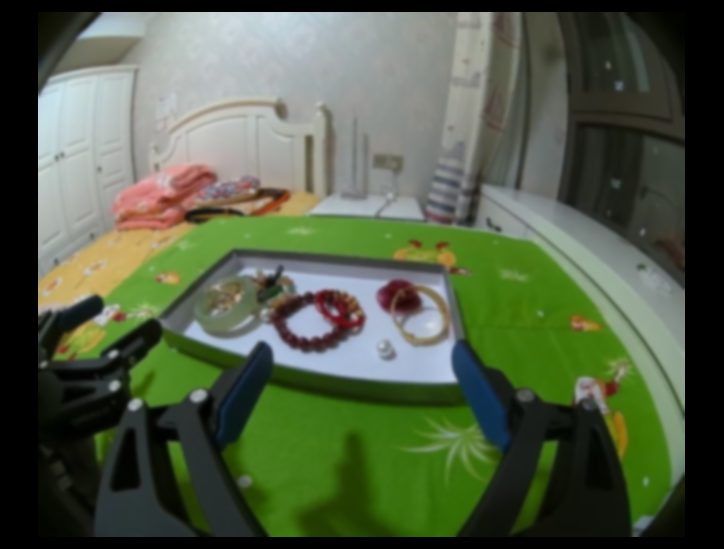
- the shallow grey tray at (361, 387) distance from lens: 0.17 m.
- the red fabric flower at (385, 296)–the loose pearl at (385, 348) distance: 0.06 m.
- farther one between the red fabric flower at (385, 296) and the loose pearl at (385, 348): The red fabric flower.
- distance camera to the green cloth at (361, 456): 0.14 m.
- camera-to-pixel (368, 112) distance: 1.17 m.
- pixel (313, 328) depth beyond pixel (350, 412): 0.07 m.
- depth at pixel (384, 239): 0.44 m.
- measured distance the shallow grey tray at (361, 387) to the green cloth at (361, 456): 0.05 m.
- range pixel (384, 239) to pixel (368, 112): 1.13 m.
